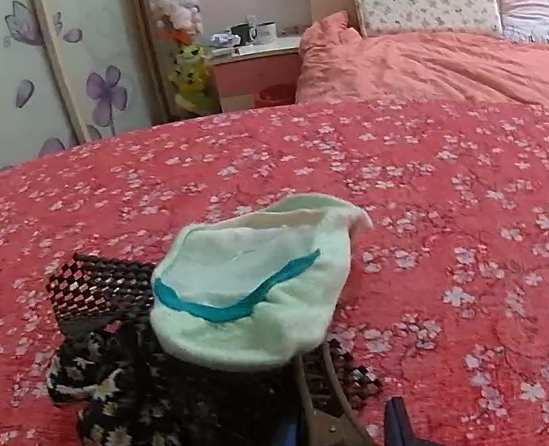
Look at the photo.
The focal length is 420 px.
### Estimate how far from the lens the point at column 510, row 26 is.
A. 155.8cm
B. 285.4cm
A

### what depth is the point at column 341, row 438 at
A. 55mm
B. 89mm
B

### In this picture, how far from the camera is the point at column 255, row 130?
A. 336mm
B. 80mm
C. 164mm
A

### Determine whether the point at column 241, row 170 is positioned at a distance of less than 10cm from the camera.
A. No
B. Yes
A

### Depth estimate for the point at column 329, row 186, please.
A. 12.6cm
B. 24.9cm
B

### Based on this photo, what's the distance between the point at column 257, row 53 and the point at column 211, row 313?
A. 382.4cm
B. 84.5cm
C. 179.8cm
C

